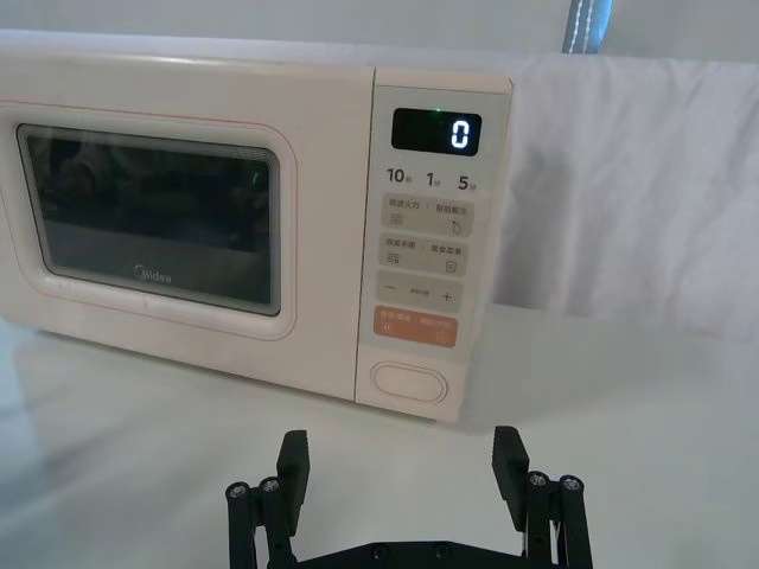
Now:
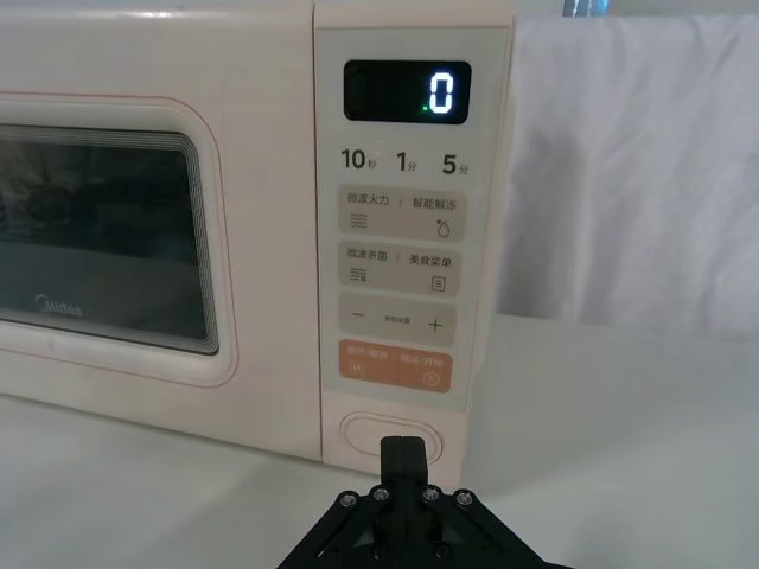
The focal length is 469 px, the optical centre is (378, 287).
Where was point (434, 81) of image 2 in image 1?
[456, 125]
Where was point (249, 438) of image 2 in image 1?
[298, 382]
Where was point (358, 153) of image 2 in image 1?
[399, 171]
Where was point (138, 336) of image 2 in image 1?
[215, 299]
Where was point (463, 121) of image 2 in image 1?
[474, 154]
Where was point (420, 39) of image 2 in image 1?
[448, 98]
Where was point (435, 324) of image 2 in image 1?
[447, 296]
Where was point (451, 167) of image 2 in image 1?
[464, 185]
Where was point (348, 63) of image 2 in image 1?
[396, 110]
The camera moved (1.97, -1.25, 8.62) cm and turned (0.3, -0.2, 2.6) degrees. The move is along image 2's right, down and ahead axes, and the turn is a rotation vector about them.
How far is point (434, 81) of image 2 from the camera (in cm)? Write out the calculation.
Match in image 1: (456, 125)
Lens distortion: small
Without the rotation = (456, 125) rotated by (-0.3, 0.2, -2.6) degrees = (450, 124)
Parallax in y = 124 - 81 = 43 px
Pixels from centre = 124 - 287 = -163 px
Depth = (focal length * move down - pixels from centre * move ahead) / parallax = (469 * (-1.25) - (-163) * 8.62) / 43 = (-586.25 - (-1405.06)) / 43 = 818.81 / 43 = 19.0 cm
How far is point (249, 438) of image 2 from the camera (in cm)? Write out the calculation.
Match in image 1: (298, 382)
Lens distortion: small
Without the rotation = (298, 382) rotated by (-0.3, 0.2, -2.6) degrees = (304, 388)
Parallax in x = 304 - 249 = 55 px
Pixels from centre = 304 - 378 = -74 px
Depth = (focal length * move right - pixels from centre * move ahead) / parallax = (469 * 1.97 - (-74) * 8.62) / 55 = (923.93 - (-637.88)) / 55 = 1561.81 / 55 = 28.4 cm
